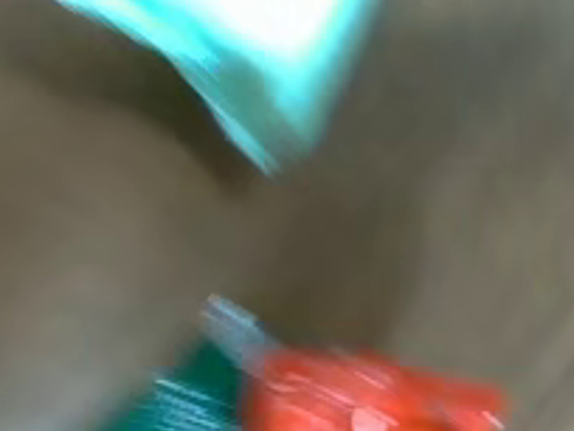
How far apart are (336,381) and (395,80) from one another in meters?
0.051

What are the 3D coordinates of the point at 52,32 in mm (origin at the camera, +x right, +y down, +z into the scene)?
(-35, -28, 150)

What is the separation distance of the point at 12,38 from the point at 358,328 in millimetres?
70

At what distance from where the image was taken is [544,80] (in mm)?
149

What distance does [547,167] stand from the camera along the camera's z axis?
0.491 ft

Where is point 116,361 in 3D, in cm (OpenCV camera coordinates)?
(-2.7, 2.4, 15.4)

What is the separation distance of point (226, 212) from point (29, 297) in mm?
34

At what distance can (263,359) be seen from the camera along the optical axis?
0.148 meters

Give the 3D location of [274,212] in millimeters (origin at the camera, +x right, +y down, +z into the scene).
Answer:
(-1, 0, 151)

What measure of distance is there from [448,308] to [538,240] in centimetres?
1.9

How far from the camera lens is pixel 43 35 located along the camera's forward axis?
0.493 ft

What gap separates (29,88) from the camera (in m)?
0.151

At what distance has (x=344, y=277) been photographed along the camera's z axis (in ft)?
0.498

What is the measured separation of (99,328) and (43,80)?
4.0 cm

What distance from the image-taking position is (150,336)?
153 mm

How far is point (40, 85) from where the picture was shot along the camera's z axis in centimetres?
15.1

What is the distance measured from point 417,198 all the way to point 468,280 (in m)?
0.016

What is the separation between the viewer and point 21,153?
15.2 centimetres
